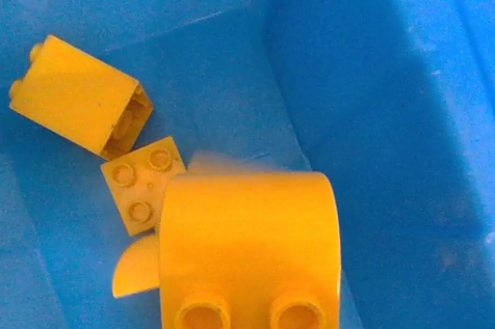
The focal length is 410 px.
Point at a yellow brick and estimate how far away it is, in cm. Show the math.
Location: (79, 98)
Edges: (62, 135), (101, 62)
Apparent size = √((101 - 62)² + (135 - 62)²) = 83 px
True size ≈ 3.1 cm
Distance = focal length · true size / apparent size = 410 · 3.1 / 83 = 15.3 cm
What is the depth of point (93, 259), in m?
0.183
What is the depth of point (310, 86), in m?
0.144
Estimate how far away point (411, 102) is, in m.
0.086
